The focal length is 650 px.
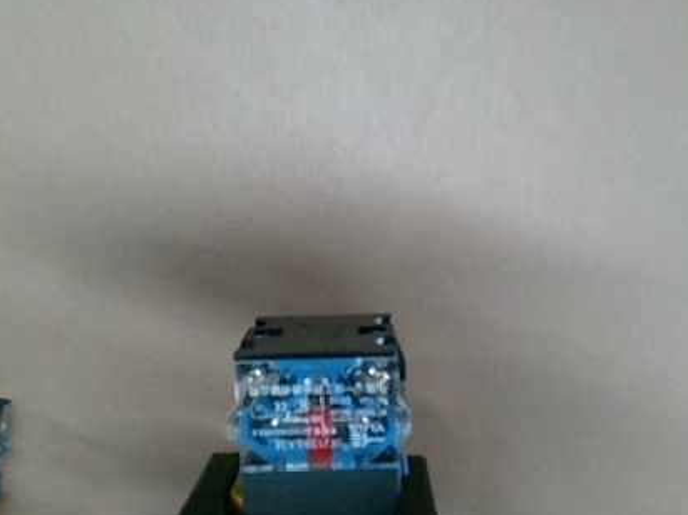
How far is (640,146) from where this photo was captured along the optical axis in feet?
0.620

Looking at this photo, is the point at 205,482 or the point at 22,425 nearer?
the point at 205,482

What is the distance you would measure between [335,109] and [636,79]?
8.9 centimetres

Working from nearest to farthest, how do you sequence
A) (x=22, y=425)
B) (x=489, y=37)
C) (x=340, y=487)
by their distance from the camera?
1. (x=340, y=487)
2. (x=489, y=37)
3. (x=22, y=425)

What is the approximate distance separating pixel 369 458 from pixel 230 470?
3.6 centimetres

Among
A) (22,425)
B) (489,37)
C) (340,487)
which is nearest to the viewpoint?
(340,487)

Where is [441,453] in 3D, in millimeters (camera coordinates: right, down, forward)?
(31, 62, 204)

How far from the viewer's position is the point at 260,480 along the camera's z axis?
0.132 meters

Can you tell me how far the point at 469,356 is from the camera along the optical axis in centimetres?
19.9

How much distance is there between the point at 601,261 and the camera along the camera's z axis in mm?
194

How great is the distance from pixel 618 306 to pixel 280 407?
117 mm

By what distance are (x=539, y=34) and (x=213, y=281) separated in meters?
0.121

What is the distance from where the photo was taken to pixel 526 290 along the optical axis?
0.196 m

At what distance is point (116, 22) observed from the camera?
189mm

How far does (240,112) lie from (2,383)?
11.3 centimetres

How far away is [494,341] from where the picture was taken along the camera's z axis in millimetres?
198

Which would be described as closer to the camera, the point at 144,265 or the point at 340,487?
the point at 340,487

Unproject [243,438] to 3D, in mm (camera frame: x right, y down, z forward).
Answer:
(-21, 37, 134)

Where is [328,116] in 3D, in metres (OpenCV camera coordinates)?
(-0.004, -0.041, 0.191)

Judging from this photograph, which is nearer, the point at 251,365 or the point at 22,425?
the point at 251,365

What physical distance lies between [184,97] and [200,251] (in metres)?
0.046

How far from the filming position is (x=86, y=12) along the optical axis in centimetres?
18.9

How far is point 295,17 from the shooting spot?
0.187m
